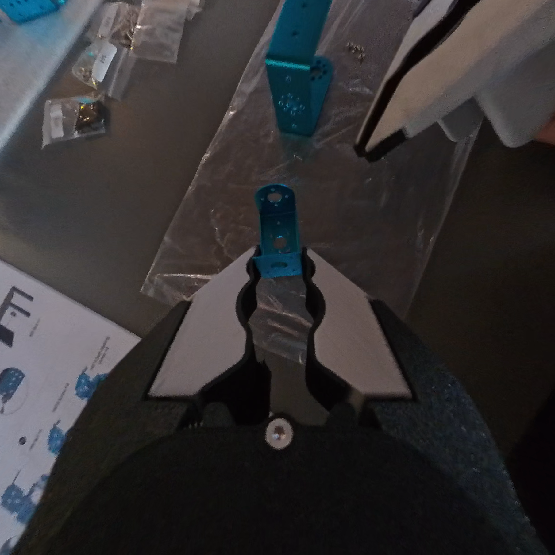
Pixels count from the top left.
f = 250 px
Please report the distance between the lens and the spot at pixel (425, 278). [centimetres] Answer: About 15.5 cm from the camera.
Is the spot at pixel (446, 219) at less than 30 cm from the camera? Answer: yep
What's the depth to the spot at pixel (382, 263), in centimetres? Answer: Close to 16.0 cm.
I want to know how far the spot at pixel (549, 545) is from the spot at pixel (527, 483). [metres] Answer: Best guess: 0.025 m.
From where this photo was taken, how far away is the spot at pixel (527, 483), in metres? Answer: The camera is 0.131 m from the spot at pixel (527, 483).
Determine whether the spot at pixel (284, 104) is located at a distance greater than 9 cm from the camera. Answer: yep
